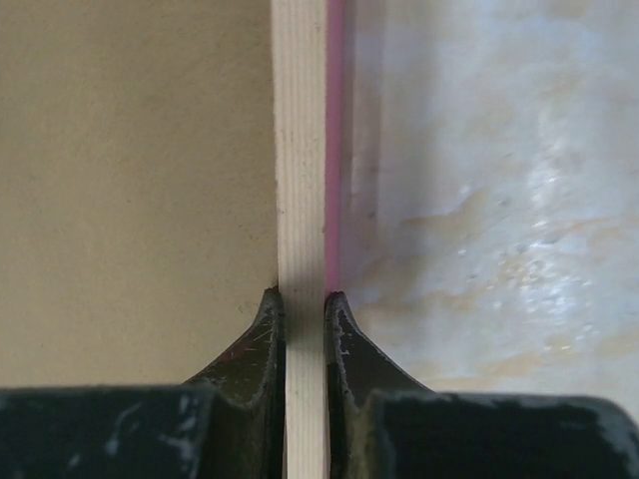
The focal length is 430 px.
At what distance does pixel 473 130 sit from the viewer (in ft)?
0.415

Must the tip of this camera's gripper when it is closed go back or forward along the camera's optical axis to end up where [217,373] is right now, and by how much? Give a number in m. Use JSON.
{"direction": "back", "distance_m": 0.069}

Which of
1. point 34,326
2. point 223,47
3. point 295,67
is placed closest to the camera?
point 295,67

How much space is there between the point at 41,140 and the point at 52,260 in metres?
0.049

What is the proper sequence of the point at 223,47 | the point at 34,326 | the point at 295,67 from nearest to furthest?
the point at 295,67 < the point at 223,47 < the point at 34,326

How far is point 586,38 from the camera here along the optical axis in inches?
4.42

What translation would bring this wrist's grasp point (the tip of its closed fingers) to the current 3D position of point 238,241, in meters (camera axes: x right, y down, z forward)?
(-0.026, -0.021, 0.004)

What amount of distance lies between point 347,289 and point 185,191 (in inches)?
2.65

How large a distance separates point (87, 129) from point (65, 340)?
0.313 ft

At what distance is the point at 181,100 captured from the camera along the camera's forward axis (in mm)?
144

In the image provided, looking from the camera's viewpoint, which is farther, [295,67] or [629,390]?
[629,390]

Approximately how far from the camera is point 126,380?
7.40 inches

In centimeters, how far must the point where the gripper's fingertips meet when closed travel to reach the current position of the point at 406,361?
4.2

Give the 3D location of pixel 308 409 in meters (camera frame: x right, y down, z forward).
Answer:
(-0.003, 0.051, 0.128)

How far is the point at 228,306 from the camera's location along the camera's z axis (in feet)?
0.534

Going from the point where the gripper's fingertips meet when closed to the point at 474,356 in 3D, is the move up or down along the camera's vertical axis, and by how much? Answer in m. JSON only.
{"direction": "down", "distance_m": 0.019}

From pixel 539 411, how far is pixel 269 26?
0.128m

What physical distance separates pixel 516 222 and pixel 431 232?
1.01 inches

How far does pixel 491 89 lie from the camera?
12.2cm

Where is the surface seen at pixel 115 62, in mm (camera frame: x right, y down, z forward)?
(-69, -60, 145)

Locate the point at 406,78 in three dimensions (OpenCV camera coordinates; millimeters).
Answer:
(26, -47, 126)

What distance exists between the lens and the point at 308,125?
11.8cm

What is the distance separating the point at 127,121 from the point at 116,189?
0.084 feet

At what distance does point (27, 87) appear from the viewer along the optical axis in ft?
0.514

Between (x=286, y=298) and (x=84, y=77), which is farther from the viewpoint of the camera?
(x=84, y=77)

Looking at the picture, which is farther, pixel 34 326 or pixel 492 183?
pixel 34 326

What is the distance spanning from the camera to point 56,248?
17.6cm
